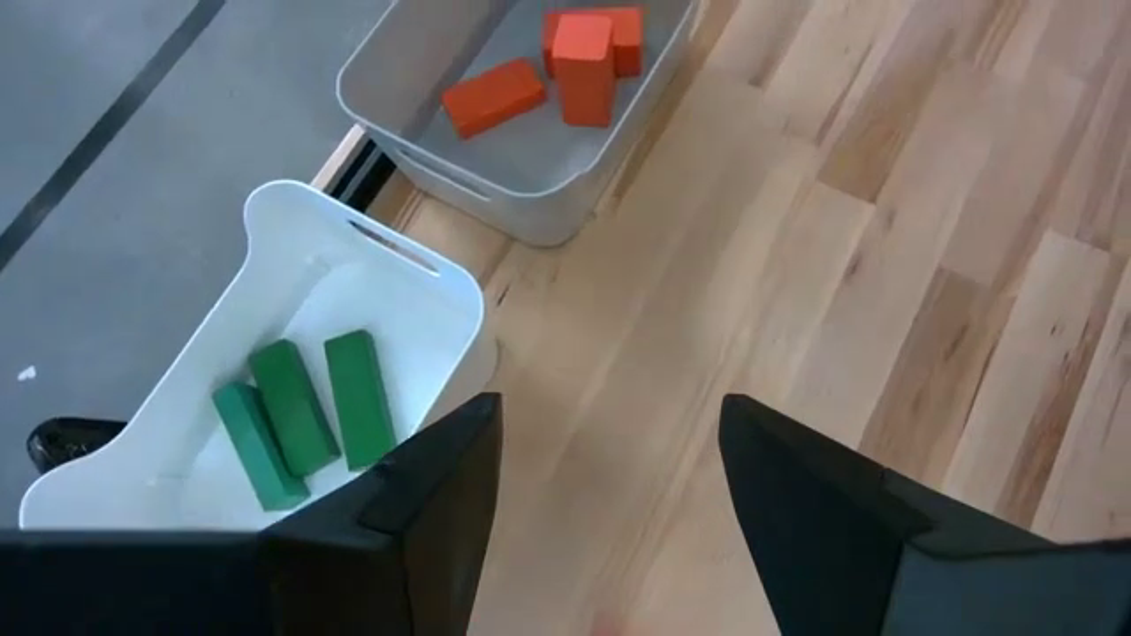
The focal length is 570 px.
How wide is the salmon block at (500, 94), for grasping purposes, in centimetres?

About 3.3 cm.

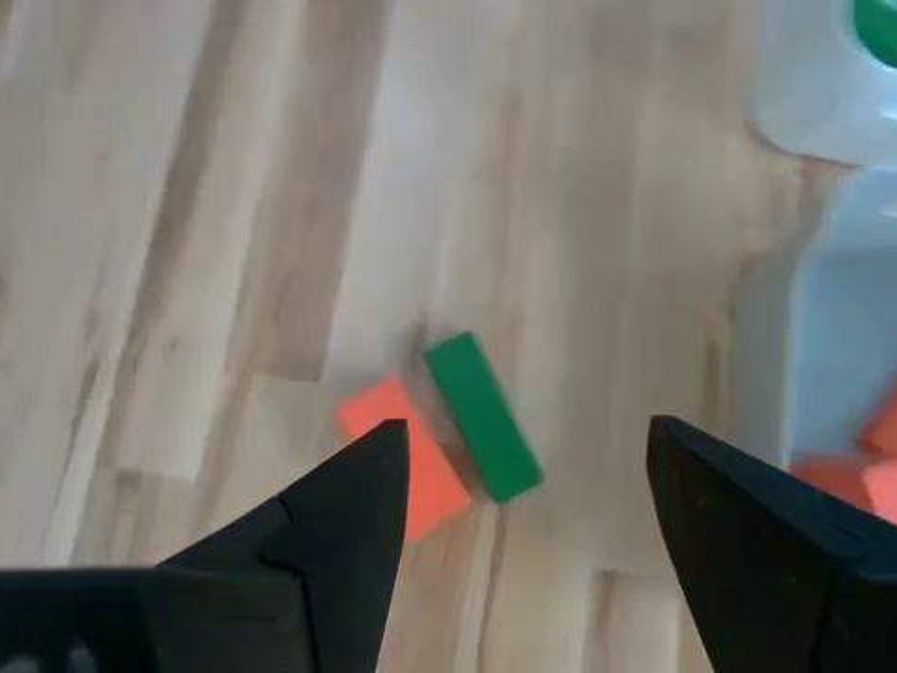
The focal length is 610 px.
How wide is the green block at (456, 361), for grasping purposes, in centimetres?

About 2.3 cm.

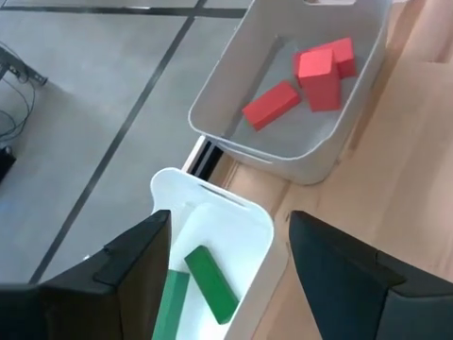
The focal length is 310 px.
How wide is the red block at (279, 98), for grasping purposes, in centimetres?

About 3.2 cm.

